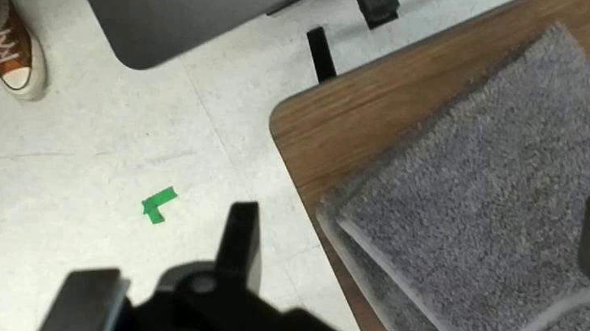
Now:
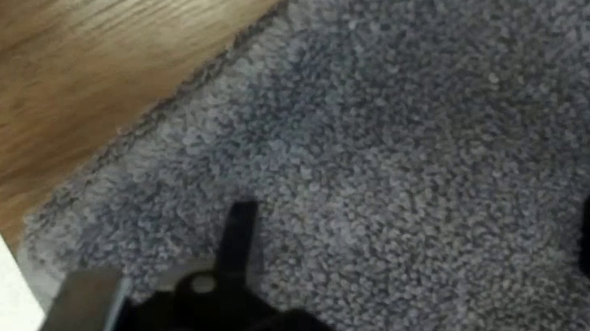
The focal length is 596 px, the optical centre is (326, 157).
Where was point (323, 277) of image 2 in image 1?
[468, 232]
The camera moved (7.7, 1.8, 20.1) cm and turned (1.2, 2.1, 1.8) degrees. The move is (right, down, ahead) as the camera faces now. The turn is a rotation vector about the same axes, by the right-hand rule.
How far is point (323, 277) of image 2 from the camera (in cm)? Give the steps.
In image 1: (468, 232)
Lens distortion: small
Corrected for the turn = (468, 232) rotated by (-1.2, -2.1, -1.8) degrees = (448, 240)
Parallax in x = 448 − 323 = 125 px
Pixels from centre = 448 − 326 = 122 px
Depth = (focal length × move right − pixels from centre × move ahead) / parallax = (596 × 7.7 − 122 × 20.1) / 125 = (4589.2 − 2452.2) / 125 = 2137 / 125 = 17.1 cm
